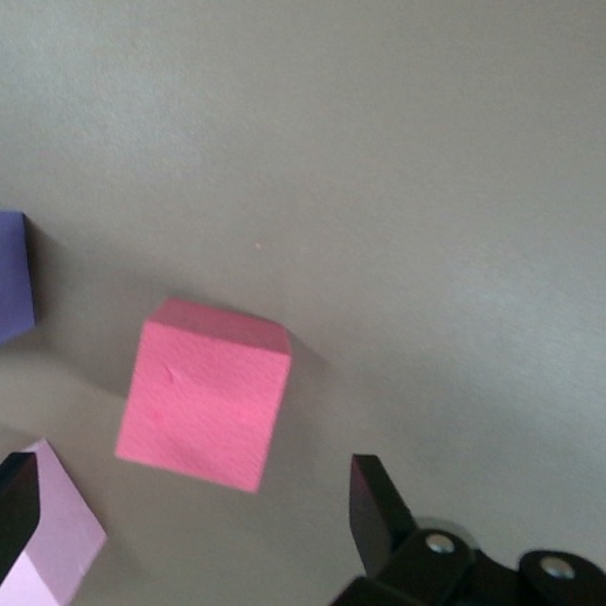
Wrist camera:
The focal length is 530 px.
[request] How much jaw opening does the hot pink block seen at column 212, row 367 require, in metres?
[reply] My estimate is 0.059 metres.
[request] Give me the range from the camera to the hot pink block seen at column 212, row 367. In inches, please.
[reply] Estimated at 8.4 inches.
